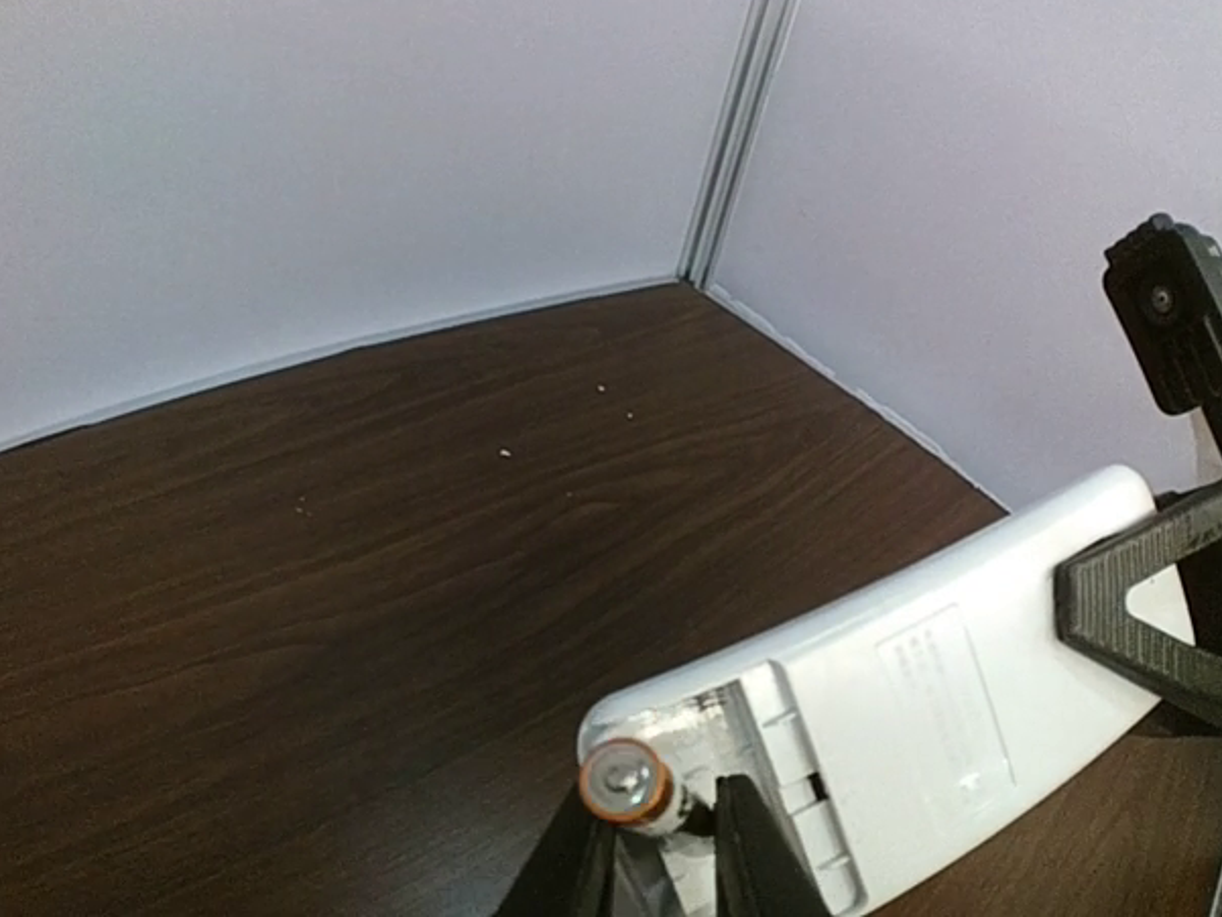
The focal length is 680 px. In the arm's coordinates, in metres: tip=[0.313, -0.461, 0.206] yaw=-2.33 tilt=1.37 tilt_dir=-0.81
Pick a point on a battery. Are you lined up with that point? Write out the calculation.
Battery: at (627, 777)
Going straight down, the gripper lands at: (665, 803)
Gap right in the image ≈ -0.009 m
Gap up in the image ≈ -0.008 m (as if seen from straight overhead; perspective puts the point's pixel above the landing spot)
Image right, in the arm's axes = (cos(yaw), sin(yaw)) = (cos(-2.33), sin(-2.33)) = (-0.688, -0.725)
Image up, in the arm's axes = (-sin(yaw), cos(yaw)) = (0.725, -0.688)
Move = gap right · image right + gap up · image up = -0.009 · (-0.688, -0.725) + (-0.008) · (0.725, -0.688) = (0.000, 0.012) m
Goal = tip + move = (0.313, -0.461) + (0.000, 0.012) = (0.313, -0.449) m
Length of the move = √(0.000² + 0.012²) = 0.012 m
Lined up (within 0.02 m)? 0.012 < 0.02, so yes
